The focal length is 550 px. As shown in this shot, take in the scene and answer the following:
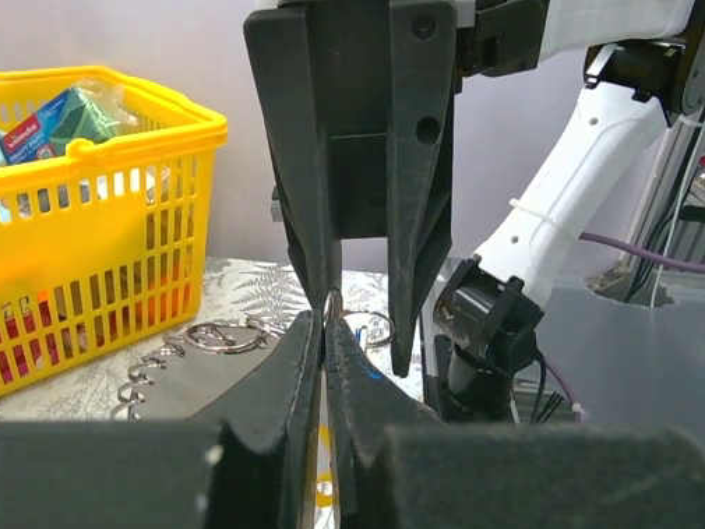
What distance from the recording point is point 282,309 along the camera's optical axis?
677 millimetres

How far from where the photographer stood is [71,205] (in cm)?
45.8

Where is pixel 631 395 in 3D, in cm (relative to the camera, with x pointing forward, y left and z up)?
(59.2, -29.6, -13.9)

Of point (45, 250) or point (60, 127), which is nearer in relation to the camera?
point (45, 250)

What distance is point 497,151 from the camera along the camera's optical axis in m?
0.74

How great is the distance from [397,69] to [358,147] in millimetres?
38

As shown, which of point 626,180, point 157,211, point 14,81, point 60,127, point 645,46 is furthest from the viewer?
point 626,180

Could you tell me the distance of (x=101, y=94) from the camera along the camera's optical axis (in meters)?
0.61

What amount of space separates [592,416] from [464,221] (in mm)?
325

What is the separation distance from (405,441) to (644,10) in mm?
452

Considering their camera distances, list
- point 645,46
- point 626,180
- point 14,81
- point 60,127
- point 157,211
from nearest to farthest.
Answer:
point 645,46, point 157,211, point 60,127, point 14,81, point 626,180

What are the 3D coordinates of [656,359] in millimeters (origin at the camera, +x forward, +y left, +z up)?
(650, -355, -111)

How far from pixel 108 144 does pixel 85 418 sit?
0.831 feet

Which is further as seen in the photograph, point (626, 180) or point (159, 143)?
point (626, 180)

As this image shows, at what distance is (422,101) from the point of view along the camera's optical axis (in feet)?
0.58

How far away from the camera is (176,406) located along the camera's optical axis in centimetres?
52.1

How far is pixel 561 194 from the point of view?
46.6cm

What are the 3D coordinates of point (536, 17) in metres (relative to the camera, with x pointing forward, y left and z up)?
(0.289, -0.097, 0.130)

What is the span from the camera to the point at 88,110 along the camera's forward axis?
58.6 cm

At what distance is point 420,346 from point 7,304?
0.42 meters

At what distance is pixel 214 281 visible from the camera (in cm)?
72.0

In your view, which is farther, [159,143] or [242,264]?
[242,264]

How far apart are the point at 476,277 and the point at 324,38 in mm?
343
